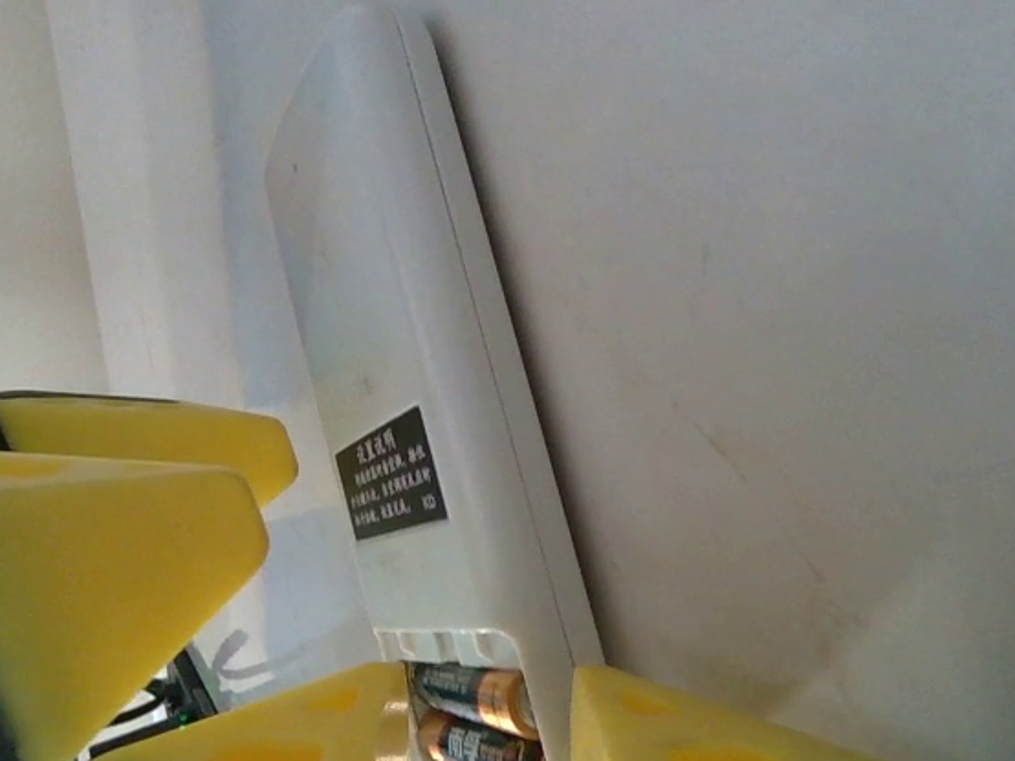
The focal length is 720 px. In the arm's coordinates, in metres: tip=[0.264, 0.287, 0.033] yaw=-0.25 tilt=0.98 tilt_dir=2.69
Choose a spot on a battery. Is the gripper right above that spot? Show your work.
Battery: pixel (490, 697)
Spot straight below the gripper: (535, 678)
Gap right in the picture ≈ -0.008 m
Gap up in the picture ≈ -0.008 m
Picture right, in the arm's axes = (cos(yaw), sin(yaw)) = (cos(-0.25), sin(-0.25)) = (0.969, -0.247)
Picture up, in the arm's axes = (-sin(yaw), cos(yaw)) = (0.247, 0.969)
Move = gap right · picture right + gap up · picture up = -0.008 · (0.969, -0.247) + (-0.008) · (0.247, 0.969) = (-0.010, -0.006) m
New position = tip + move = (0.264, 0.287) + (-0.010, -0.006) = (0.254, 0.281) m
Distance to move = √((-0.010)² + (-0.006)²) = 0.012 m
Lined up (within 0.02 m)? 0.012 < 0.02, so yes
